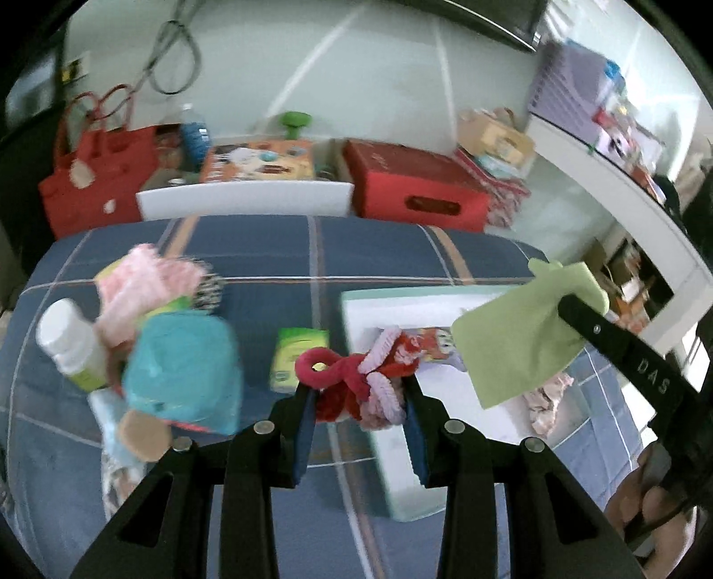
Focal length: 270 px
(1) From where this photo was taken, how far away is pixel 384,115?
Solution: 24.2 inches
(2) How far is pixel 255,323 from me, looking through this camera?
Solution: 11.1 inches
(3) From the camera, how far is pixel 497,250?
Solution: 19.1 inches
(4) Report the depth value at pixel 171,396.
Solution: 5.6 inches
